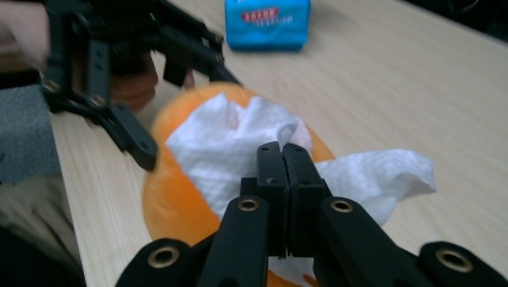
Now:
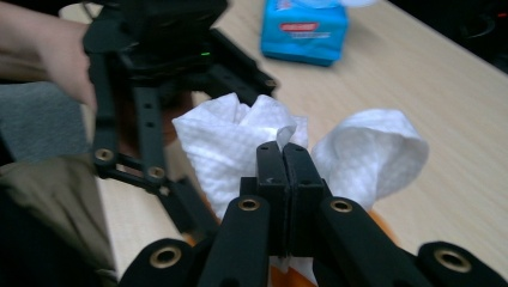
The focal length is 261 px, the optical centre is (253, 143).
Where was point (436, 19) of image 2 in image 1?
out of view
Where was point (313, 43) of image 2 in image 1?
[277, 29]
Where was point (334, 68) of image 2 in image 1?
[304, 52]
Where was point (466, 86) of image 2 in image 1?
[443, 53]
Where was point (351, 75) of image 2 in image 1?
[322, 57]
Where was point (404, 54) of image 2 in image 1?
[377, 30]
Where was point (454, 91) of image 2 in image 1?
[431, 59]
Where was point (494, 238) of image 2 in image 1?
[479, 197]
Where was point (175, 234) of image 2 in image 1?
[142, 230]
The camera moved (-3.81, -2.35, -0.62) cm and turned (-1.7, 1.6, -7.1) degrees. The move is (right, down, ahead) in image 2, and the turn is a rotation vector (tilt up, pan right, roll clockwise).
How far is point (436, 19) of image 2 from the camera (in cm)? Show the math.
In image 1: out of view, so can't triangulate
Depth ≈ 141.1 cm
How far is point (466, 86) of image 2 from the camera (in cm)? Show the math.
In image 1: (443, 53)
Lens distortion: small
Without the rotation = (443, 53) rotated by (1.7, -1.6, 7.1) degrees = (444, 70)
Disparity in x = 444 − 466 = -22 px
Pixels from centre = 444 − 253 = 191 px
Depth = (focal length × move right − pixels from centre × move ahead) / disparity = (261 × (-3.81) − 191 × (-0.62)) / (-22) = (-994.41 − (-118.42)) / (-22) = -875.99 / (-22) = 39.8 cm
